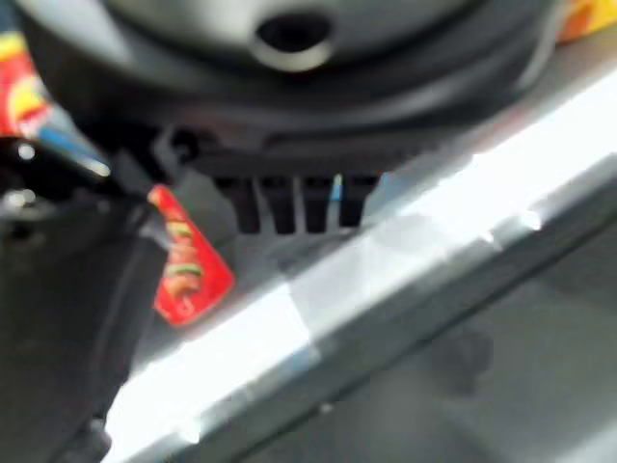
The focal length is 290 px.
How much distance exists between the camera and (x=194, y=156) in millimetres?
64

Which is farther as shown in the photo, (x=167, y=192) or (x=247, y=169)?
(x=167, y=192)

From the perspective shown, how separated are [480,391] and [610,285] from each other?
101 millimetres

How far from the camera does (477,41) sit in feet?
0.150

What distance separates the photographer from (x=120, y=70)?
0.049m

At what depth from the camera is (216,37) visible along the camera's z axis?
1.79 inches

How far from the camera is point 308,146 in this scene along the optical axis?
6.0cm

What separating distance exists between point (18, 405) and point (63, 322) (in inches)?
0.56

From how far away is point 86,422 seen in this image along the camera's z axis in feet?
0.199

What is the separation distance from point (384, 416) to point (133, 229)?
178 mm

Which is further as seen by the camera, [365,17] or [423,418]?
[423,418]

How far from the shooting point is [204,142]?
0.061m

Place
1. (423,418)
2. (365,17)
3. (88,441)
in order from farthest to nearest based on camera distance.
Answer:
(423,418)
(88,441)
(365,17)

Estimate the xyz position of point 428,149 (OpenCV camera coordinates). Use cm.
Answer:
(2.6, -2.0, 6.3)

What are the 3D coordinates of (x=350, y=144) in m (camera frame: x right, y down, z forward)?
(0.009, -0.020, 0.059)

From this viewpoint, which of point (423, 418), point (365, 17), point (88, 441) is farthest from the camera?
point (423, 418)

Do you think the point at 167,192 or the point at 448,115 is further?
the point at 167,192

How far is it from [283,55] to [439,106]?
28mm

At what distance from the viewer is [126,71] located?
4.9 centimetres

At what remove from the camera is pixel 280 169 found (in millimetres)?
73

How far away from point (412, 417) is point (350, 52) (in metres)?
0.193

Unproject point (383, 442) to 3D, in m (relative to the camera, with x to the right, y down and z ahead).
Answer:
(0.045, 0.119, 0.172)
